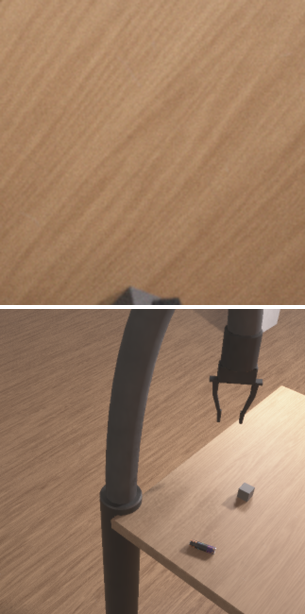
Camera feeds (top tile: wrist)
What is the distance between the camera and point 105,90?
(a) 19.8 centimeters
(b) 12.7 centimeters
a
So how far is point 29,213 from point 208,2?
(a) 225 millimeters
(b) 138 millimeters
b
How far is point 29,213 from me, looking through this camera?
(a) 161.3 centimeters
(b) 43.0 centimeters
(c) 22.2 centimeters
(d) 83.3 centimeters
c
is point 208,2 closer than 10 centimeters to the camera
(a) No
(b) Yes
a
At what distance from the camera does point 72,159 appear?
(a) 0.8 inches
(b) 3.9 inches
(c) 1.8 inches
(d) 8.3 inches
d
